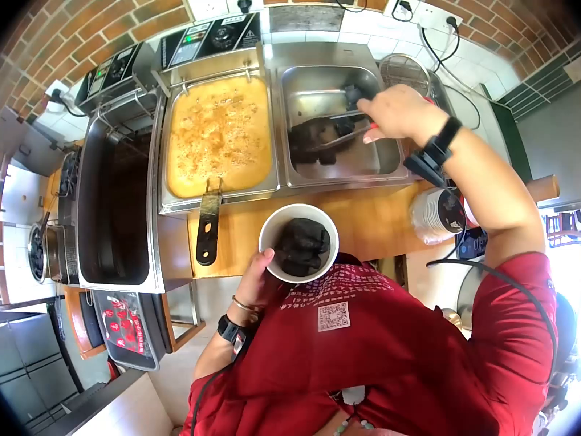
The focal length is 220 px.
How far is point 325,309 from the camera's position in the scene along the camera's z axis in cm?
24.5

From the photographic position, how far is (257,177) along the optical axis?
17.42 inches

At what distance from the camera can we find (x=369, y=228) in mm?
582

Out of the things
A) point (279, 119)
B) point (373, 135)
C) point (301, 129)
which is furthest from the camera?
point (301, 129)

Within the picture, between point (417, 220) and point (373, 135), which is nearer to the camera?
point (373, 135)

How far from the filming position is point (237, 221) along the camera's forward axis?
23.34 inches

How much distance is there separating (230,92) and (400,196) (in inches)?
21.37

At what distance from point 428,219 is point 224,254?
1.837 feet

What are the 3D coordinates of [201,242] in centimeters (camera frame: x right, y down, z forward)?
(-15.2, 4.2, 35.7)

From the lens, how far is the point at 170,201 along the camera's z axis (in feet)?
1.403

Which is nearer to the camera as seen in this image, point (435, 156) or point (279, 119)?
point (435, 156)

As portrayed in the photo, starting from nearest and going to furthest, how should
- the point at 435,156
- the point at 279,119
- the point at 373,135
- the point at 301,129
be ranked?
the point at 435,156
the point at 373,135
the point at 279,119
the point at 301,129

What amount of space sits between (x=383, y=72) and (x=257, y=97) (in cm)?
48.3

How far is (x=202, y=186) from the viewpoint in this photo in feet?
1.433

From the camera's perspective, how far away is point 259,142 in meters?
0.448

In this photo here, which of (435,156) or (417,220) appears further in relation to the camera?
(417,220)

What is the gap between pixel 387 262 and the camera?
938 mm

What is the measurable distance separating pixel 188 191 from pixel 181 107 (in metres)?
0.228

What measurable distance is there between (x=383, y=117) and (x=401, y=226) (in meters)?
0.389

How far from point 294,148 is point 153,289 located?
45.9 cm

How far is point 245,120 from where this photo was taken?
0.451 meters

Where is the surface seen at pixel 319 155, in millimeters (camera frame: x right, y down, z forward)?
(68, -152, 521)

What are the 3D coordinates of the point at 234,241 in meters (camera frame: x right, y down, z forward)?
(-0.151, 0.063, 0.589)
